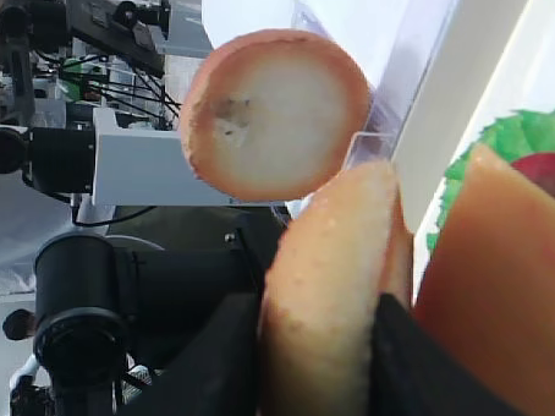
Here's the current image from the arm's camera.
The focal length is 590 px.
In terms of distance from the camera, by what margin does point [33, 386] exceed point [368, 178]? 3.468 metres
What's the depth of point [317, 99] in this frame? 0.292 metres
distance camera point [153, 234] 1.167 metres
